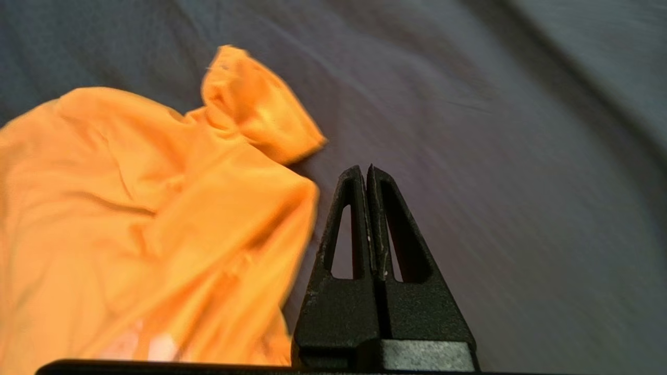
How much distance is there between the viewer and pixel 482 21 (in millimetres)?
201

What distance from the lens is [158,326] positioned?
7.94 inches

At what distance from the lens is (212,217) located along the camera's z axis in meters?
0.20

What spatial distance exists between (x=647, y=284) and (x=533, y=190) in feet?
0.28

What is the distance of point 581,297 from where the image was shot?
20.1cm

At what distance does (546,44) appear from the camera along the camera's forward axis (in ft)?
0.65

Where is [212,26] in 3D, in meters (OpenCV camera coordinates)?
(-0.081, -0.107, 0.218)

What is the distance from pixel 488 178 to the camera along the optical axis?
206 millimetres

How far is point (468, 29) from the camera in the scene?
0.20 metres

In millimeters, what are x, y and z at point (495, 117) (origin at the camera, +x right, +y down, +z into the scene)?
(98, -44, 205)

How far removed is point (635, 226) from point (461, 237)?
0.329ft

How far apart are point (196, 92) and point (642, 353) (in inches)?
12.60

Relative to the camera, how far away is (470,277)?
0.686 ft

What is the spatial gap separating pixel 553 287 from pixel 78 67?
13.55 inches

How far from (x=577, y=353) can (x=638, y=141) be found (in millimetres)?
132

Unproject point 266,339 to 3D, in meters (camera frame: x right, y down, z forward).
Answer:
(-0.043, 0.092, 0.204)

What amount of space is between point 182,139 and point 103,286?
109 mm

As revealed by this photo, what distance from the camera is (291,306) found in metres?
0.21
